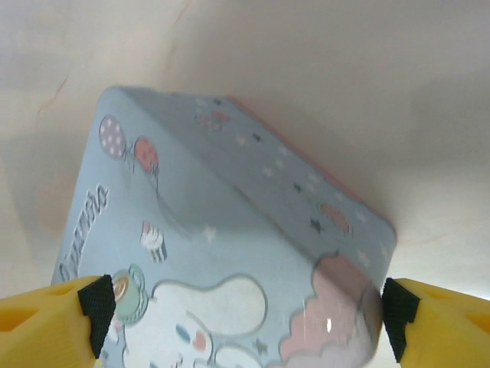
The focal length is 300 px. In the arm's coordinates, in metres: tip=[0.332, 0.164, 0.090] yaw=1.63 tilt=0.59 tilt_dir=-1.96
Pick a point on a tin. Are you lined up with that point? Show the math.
Tin: pixel (213, 252)
Going straight down, the gripper lands at: (247, 291)
Gap right in the image ≈ -0.013 m
Gap up in the image ≈ 0.010 m
Image right, in the arm's axes = (cos(yaw), sin(yaw)) = (cos(1.63), sin(1.63)) = (-0.059, 0.998)
Image up, in the arm's axes = (-sin(yaw), cos(yaw)) = (-0.998, -0.059)
Move = gap right * image right + gap up * image up = -0.013 * (-0.059, 0.998) + 0.010 * (-0.998, -0.059) = (-0.009, -0.014) m
Goal = tip + move = (0.332, 0.164) + (-0.009, -0.014) = (0.323, 0.150) m
Length of the move = sqrt((-0.009)^2 + (-0.014)^2) = 0.017 m
Lined up (within 0.02 m)? 0.017 < 0.02, so yes
